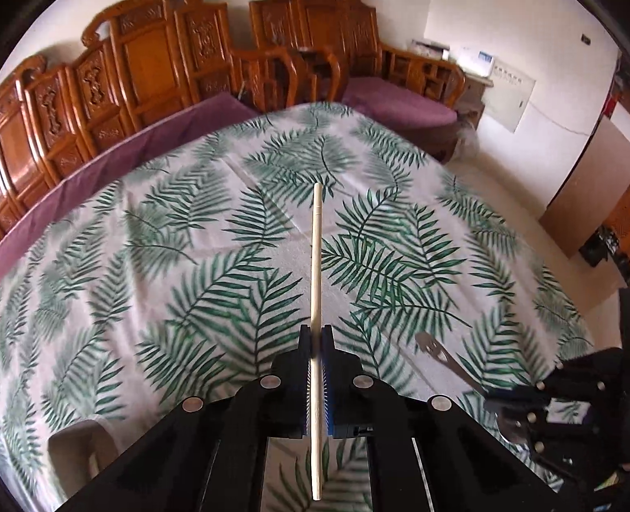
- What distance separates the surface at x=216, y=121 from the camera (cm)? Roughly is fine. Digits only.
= 70
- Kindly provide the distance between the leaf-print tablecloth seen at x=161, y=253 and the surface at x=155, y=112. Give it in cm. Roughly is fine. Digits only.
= 89
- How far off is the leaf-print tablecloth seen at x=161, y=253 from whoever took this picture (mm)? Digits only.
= 257
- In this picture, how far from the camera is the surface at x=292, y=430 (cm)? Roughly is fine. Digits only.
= 6
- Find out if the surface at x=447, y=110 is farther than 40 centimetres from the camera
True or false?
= true
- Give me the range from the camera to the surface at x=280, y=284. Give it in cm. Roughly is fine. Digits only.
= 24
